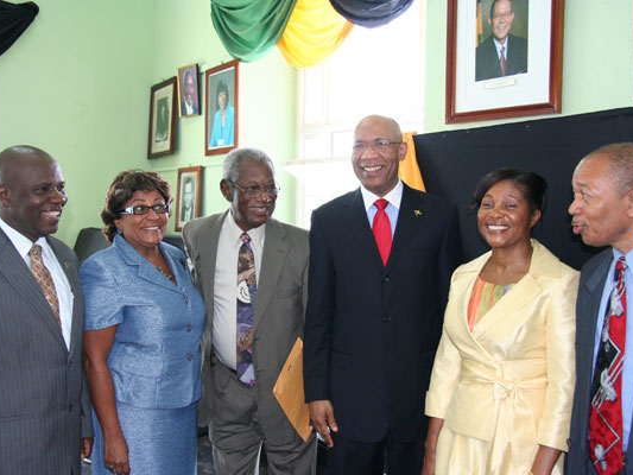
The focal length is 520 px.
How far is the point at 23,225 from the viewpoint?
1.69 m

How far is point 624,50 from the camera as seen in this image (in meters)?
2.34

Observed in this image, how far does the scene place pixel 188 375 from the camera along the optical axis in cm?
194

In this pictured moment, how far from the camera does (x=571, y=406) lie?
1.51 meters

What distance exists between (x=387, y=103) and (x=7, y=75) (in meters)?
3.98

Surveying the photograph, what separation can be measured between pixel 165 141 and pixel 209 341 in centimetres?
413

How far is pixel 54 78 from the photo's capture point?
18.3 feet

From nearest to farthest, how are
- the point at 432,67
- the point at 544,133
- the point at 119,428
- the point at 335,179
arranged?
the point at 119,428 → the point at 544,133 → the point at 432,67 → the point at 335,179

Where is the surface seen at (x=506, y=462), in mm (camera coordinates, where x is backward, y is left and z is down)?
(-1563, -571, 676)

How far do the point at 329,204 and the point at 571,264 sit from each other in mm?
1047

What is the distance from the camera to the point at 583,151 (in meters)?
2.11

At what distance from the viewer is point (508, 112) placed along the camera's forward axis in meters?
2.67

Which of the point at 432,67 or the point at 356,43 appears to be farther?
the point at 356,43

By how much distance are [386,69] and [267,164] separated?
2.15 metres

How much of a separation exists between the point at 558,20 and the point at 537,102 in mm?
384

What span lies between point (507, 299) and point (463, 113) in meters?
1.56

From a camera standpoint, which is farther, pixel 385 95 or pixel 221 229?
pixel 385 95

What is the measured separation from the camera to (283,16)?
12.6ft

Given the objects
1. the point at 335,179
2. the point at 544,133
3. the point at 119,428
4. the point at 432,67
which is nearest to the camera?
the point at 119,428

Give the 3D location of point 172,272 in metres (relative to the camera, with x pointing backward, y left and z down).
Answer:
(-2.02, 0.56, 0.14)

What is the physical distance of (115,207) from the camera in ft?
6.42

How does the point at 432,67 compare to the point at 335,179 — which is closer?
the point at 432,67

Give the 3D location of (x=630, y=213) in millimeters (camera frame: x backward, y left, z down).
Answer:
(-1373, -829, -64)
